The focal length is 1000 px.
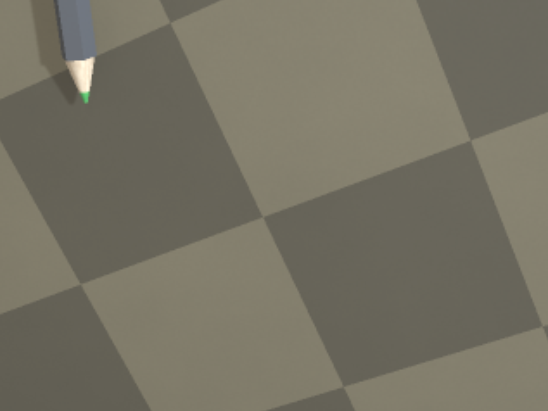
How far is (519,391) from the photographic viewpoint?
0.812 ft

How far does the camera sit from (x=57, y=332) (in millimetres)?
253

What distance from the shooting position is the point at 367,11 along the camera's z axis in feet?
0.702

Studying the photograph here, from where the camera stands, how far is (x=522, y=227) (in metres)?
0.230

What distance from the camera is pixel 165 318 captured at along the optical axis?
0.248 meters

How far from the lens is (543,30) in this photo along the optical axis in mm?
213
